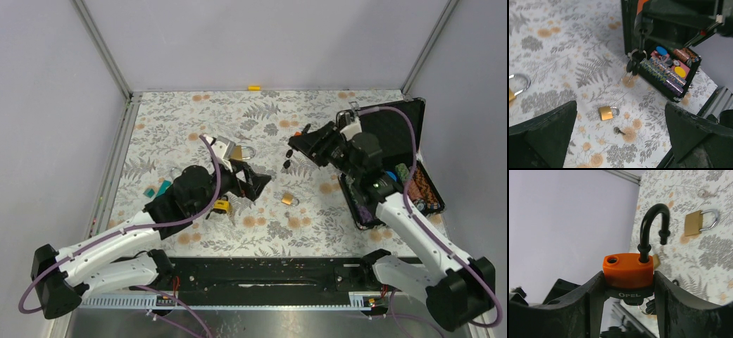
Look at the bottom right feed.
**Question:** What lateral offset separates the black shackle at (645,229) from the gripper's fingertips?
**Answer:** 1.1 centimetres right

